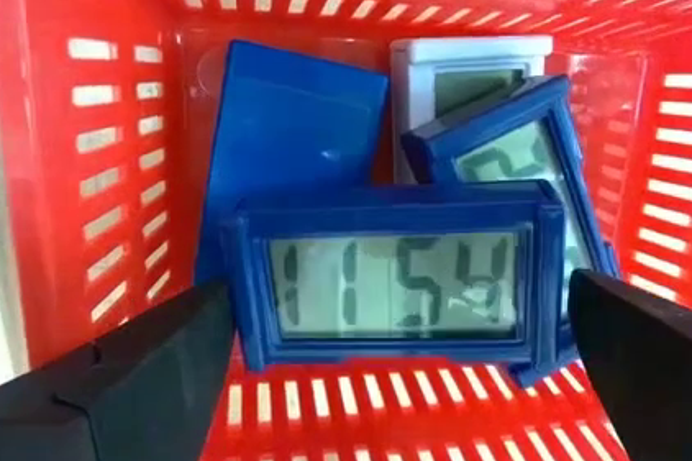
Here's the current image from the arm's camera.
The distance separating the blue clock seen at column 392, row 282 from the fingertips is 1 centimetre.
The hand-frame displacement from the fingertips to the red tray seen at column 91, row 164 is 5 centimetres to the left, 3 centimetres up and 1 centimetre back.
